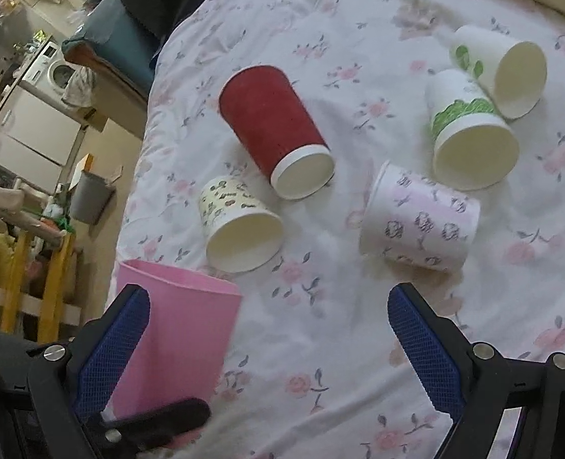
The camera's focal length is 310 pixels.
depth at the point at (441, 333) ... 8 centimetres
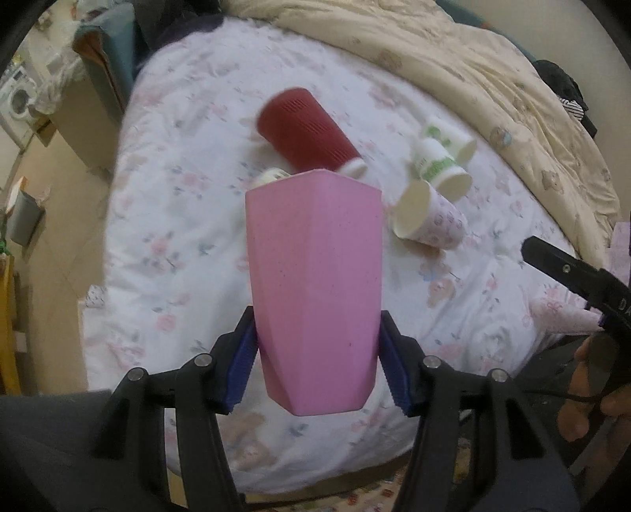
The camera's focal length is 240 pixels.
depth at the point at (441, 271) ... 27 centimetres
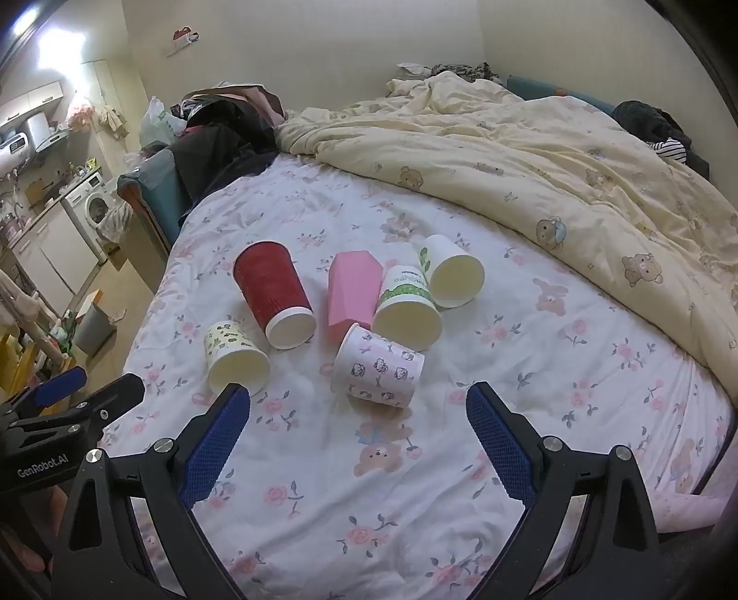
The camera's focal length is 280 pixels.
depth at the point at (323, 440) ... 25 centimetres
